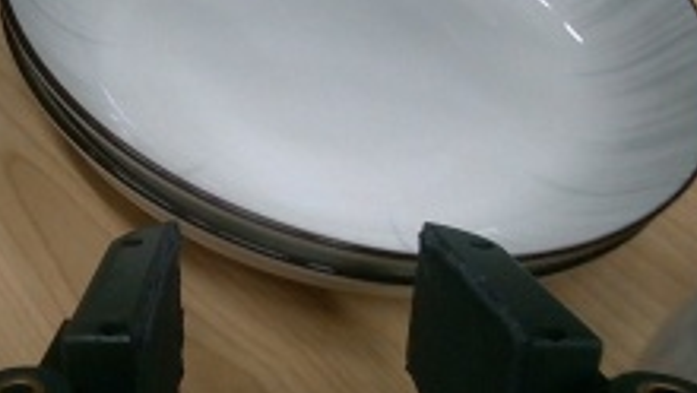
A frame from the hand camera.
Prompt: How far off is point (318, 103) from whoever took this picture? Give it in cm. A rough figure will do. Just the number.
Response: 19

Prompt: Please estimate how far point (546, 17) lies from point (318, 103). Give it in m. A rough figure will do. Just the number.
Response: 0.08

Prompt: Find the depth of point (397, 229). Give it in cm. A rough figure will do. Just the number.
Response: 17

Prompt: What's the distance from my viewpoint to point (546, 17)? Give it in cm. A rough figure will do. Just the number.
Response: 23

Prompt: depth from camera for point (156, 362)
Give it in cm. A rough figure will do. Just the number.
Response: 8

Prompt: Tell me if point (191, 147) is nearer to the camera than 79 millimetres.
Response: no

